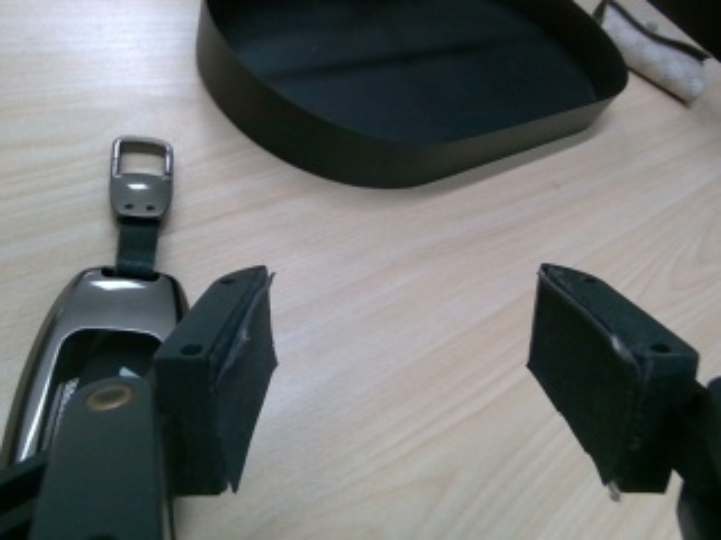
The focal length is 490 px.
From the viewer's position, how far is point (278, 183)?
0.666ft

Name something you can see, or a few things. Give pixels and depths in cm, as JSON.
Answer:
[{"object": "car key", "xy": [91, 338], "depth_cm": 12.7}]

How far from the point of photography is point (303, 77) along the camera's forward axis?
245 mm

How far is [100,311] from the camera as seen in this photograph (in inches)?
5.14

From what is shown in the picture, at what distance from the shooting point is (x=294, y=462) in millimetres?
146

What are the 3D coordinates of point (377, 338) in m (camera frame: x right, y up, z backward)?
(0.006, -0.025, -0.180)

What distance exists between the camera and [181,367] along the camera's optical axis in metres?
0.068

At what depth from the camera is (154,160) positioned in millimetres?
187

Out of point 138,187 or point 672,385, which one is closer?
point 672,385

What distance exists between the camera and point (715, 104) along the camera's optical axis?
0.437 metres

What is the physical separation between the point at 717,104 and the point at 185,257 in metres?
0.488

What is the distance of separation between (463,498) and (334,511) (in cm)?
4.4

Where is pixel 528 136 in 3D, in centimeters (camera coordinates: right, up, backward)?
(9.1, 7.3, -26.5)

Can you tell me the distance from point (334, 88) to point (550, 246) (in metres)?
0.135

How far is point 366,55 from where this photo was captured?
276mm

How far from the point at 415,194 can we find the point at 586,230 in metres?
0.102

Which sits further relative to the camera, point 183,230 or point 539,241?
point 539,241

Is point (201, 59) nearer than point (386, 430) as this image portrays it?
No
